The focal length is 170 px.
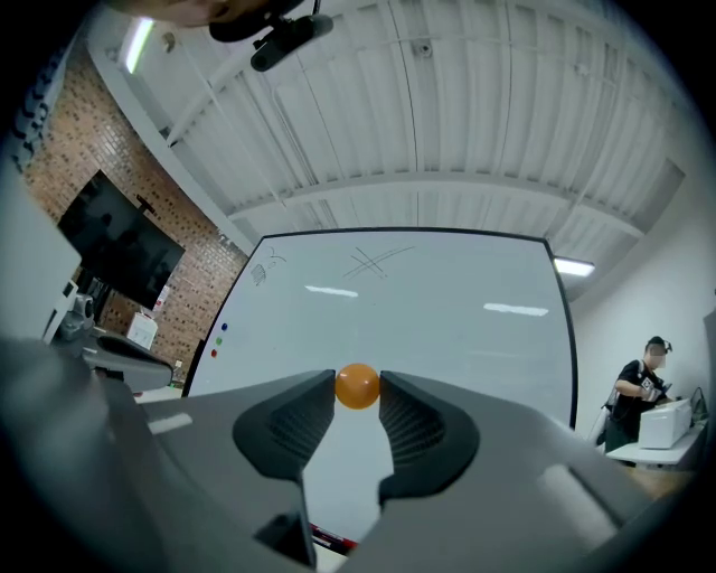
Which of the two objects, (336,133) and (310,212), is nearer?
(336,133)

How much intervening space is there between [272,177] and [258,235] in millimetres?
1103

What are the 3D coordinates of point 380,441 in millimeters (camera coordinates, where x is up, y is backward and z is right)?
(-316, -268, 44)

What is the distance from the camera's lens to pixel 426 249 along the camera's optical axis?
1.592ft

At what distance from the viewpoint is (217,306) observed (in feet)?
6.890

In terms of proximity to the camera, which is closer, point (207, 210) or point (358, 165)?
point (358, 165)

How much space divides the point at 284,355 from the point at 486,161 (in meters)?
2.028

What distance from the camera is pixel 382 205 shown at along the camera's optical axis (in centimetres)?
182.6

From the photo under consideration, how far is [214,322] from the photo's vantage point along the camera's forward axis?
0.576 m

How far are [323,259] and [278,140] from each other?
1669 millimetres

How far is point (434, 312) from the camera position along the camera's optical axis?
0.383 meters

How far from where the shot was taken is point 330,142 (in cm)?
128.5

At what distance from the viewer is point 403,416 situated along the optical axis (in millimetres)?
69

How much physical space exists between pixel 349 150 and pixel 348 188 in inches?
14.35

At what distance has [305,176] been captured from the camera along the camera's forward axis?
5.316 ft

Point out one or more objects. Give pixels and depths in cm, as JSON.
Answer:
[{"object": "orange magnet", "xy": [358, 386], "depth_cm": 9.7}]

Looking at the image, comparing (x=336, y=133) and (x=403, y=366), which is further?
(x=336, y=133)

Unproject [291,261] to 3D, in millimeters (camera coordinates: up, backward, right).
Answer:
(91, -619, -260)
